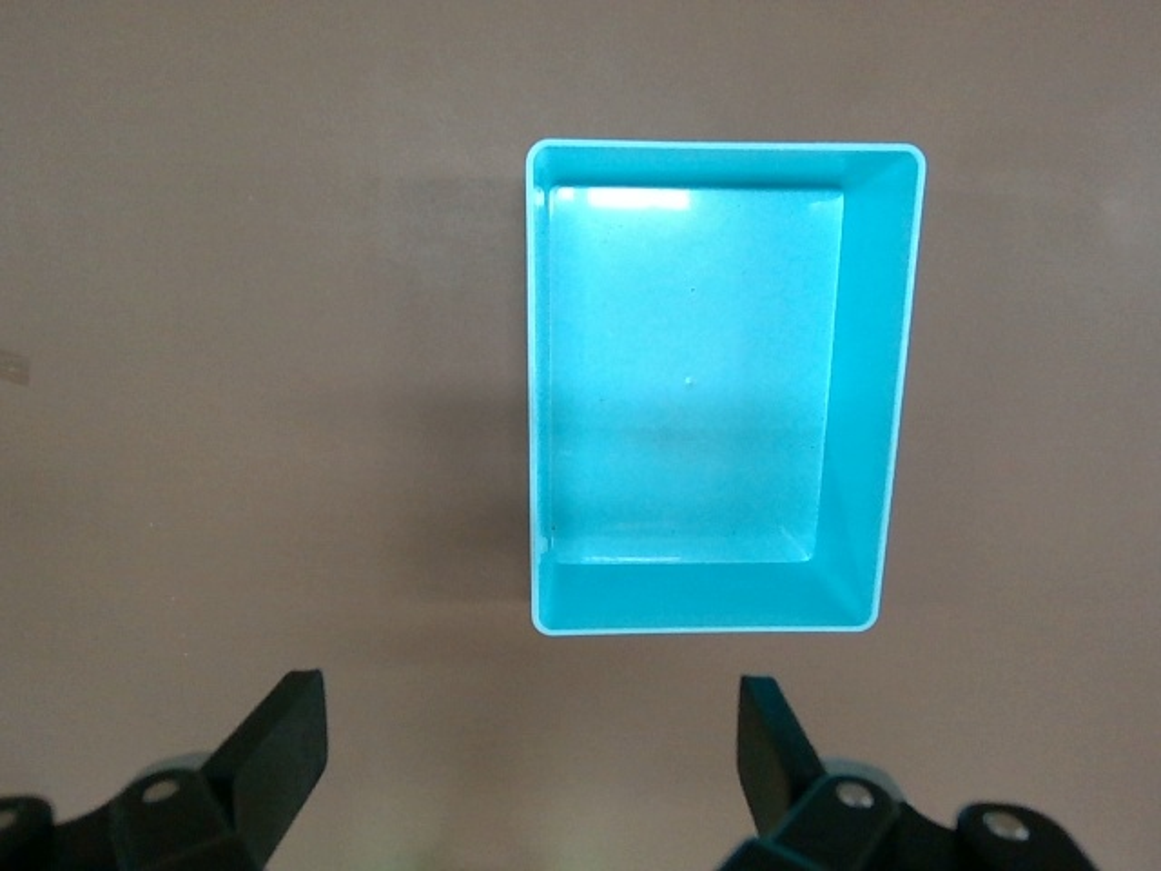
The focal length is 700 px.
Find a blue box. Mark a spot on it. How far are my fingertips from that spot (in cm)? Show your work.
Where the fingertips would meet: at (538, 694), depth ≈ 16.4 cm
Blue box: at (719, 285), depth ≈ 52.9 cm
Forward = object depth - fingertip depth = 52.9 - 16.4 = 36.5 cm
Right of the fingertips ≈ 11.2 cm
Down from the fingertips ≈ -17.5 cm
Straight-line distance = sqrt(forward^2 + right^2 + down^2) = sqrt(36.5^2 + 11.2^2 + (-17.5)^2) = 42.0 cm
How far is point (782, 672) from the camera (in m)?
0.600
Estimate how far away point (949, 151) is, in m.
0.513
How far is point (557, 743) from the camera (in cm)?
61.0
